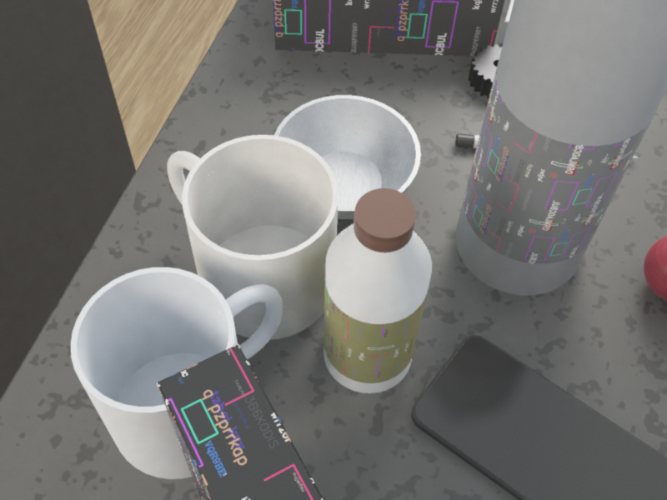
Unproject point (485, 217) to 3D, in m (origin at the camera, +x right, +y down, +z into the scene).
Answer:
(0.095, -0.020, 0.520)

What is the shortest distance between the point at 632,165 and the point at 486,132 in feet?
0.648

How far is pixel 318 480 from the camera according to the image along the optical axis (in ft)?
1.611

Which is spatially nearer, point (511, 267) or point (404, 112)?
point (511, 267)

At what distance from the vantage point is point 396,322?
1.467 ft

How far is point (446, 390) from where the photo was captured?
20.28 inches

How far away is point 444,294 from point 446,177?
100 mm

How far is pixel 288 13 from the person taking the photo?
2.138ft

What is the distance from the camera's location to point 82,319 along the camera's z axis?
1.414 feet

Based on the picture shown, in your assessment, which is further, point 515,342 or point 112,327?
point 515,342

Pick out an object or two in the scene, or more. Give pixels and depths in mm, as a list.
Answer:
- mug (261,218): 577 mm
- bowl (357,145): 621 mm

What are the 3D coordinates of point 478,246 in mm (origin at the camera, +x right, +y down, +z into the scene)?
(94, -2, 546)

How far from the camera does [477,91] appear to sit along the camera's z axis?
2.176 feet

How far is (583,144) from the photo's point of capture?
432 mm

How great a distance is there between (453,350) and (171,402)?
0.850 ft

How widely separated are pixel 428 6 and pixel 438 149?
0.112 meters

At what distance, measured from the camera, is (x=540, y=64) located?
405 mm

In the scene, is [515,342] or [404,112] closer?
[515,342]
